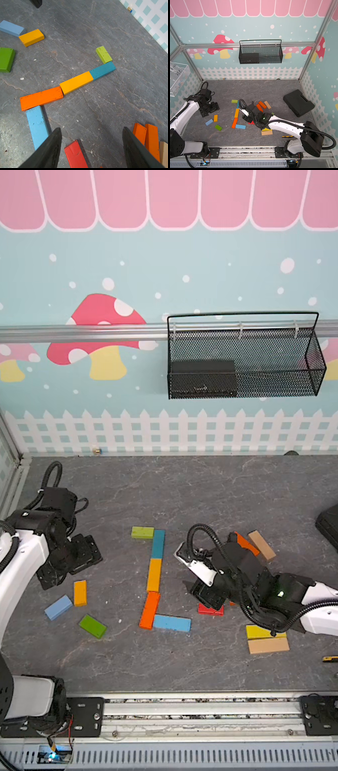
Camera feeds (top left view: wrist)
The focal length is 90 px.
the orange block at (41, 98) left/right of gripper:
left
approach-axis distance from the gripper tips to the orange block at (41, 98):
11.9 cm
